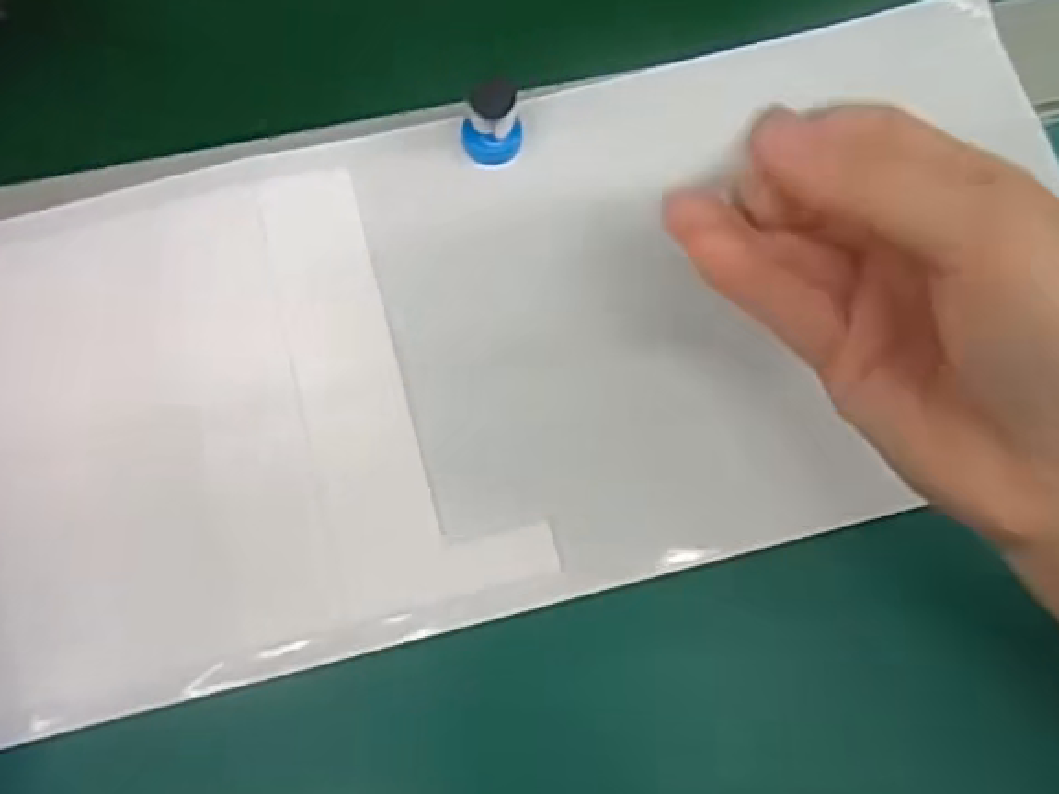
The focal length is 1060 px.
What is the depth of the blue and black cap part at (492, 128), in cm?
32.0
